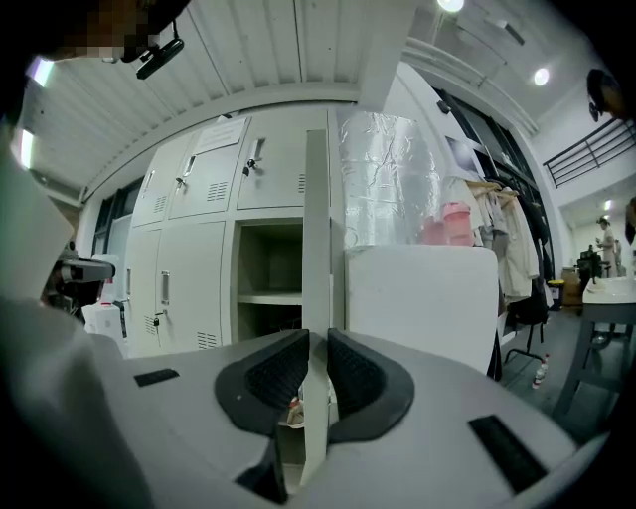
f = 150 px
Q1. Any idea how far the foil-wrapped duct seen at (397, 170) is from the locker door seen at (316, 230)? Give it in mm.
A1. roughly 546 millimetres

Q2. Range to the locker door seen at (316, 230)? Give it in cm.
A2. Looks like 12.2 centimetres.

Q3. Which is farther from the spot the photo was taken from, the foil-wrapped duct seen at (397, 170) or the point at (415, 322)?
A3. The foil-wrapped duct seen at (397, 170) is deeper.

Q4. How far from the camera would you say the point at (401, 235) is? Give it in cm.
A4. Somewhere near 43.4 centimetres.

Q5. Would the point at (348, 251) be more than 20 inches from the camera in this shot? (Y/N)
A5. N

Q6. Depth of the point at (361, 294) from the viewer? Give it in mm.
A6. About 293 millimetres from the camera.

